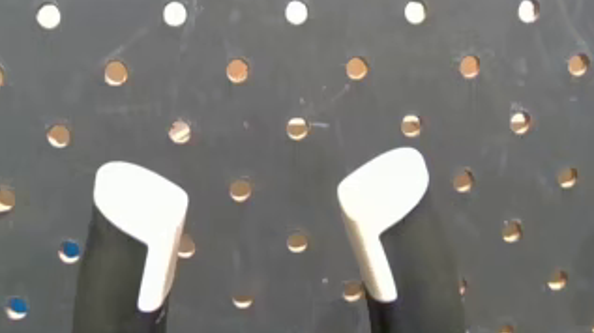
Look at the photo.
A string stretched from the perforated board seen at (x=570, y=70) to the point at (x=132, y=126) would measure 10.2 cm.
From the viewpoint of this photo, the perforated board seen at (x=570, y=70) is 14.7 cm away.
The distance from the camera to the point at (x=132, y=126) comes out to 13.0 cm.
The point at (x=353, y=300) lies at roughly 14.7 cm from the camera.
The point at (x=32, y=283) appears at a camera distance of 13.3 cm.
Measured point to point, the point at (x=32, y=283) and the point at (x=353, y=300) are 7.5 cm apart.
From where the picture was taken, the point at (x=317, y=275) is about 14.4 cm away.
The camera sees the point at (x=261, y=137) at a depth of 13.6 cm.
